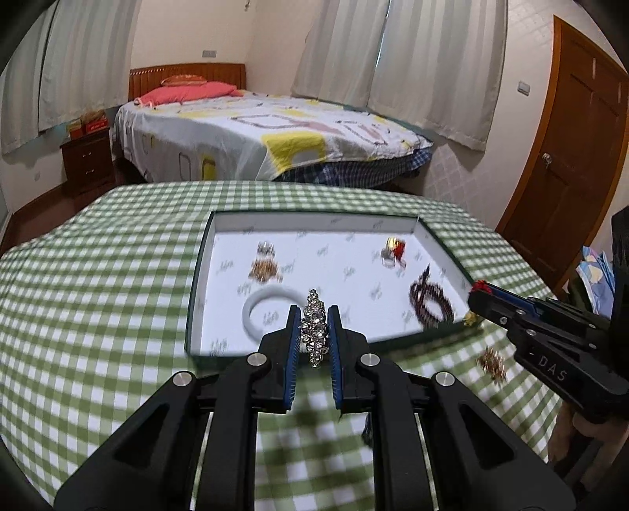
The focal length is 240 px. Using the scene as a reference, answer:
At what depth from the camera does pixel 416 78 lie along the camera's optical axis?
1.22 m

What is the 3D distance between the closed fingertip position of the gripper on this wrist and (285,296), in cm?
12.3

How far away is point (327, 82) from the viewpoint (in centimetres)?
162.3

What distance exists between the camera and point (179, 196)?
42.1cm

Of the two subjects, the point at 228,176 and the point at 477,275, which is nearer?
the point at 477,275

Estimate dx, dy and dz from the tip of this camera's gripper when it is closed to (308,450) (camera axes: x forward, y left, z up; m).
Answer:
(0.006, 0.005, -0.112)

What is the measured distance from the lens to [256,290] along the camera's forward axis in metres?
0.25

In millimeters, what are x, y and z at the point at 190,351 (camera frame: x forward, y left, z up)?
(159, 96, -76)

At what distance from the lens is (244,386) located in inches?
2.40

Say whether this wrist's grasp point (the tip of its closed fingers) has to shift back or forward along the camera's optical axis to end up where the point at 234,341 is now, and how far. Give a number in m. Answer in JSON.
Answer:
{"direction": "forward", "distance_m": 0.070}

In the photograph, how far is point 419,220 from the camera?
380mm

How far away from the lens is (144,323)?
0.624 ft

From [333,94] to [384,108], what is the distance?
0.45 metres

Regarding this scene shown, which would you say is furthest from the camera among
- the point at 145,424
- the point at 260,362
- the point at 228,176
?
the point at 228,176

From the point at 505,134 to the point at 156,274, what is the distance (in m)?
1.87

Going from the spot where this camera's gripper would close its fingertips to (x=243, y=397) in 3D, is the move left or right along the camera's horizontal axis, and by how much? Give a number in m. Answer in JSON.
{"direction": "left", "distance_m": 0.020}

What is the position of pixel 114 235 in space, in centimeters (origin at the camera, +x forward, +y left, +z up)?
(27.7, 30.8, 2.7)

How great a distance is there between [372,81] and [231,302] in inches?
75.63

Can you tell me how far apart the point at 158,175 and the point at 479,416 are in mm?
1269

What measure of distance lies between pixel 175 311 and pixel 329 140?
618mm

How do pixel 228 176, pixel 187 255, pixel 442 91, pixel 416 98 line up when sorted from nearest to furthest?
pixel 187 255
pixel 228 176
pixel 442 91
pixel 416 98

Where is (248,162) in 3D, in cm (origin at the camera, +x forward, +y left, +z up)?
(52.8, 15.6, 21.3)

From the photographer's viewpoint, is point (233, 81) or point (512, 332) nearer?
point (512, 332)

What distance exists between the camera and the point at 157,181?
0.98m

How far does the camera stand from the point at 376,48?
1278 mm

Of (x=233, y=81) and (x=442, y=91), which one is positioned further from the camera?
(x=233, y=81)

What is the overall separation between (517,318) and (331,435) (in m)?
0.16
